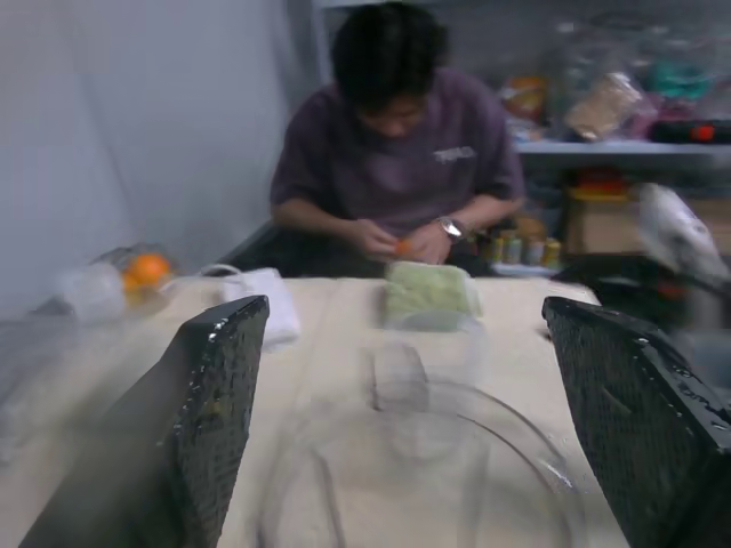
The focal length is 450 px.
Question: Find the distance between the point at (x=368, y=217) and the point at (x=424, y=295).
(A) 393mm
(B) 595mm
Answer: A

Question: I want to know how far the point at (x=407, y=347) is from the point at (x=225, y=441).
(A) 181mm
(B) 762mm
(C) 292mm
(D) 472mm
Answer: D

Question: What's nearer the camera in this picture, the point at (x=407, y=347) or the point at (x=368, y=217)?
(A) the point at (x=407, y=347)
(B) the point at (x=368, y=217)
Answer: A

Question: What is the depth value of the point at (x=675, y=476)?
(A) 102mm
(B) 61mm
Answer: B

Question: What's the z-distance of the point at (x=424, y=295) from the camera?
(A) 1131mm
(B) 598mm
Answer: B

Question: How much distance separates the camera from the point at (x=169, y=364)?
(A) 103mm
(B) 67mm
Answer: B

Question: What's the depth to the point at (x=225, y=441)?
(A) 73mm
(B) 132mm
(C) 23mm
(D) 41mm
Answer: A

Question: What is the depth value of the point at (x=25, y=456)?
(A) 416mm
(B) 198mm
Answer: A

